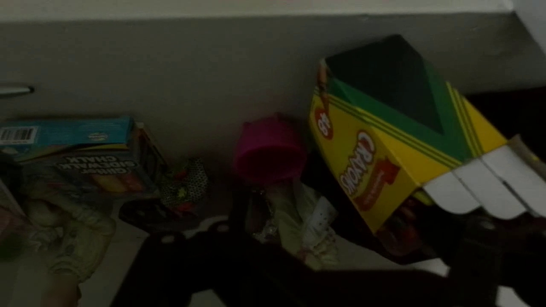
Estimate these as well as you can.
the pink cup at (271, 149), width
Report lengths in meters.
=> Roughly 0.055 metres.
distance the pink cup at (271, 149) and the sidewalk chalk box at (85, 157)
Report lengths in meters.
=> Roughly 0.132 metres.
As seen in the photo, which lies farther from the camera: the pale figurine at (294, 217) or the sidewalk chalk box at (85, 157)?
=> The pale figurine.
If I'm looking through this camera, how far away is the pink cup at (271, 149)? Report lengths in meters.
=> Roughly 0.246 metres.
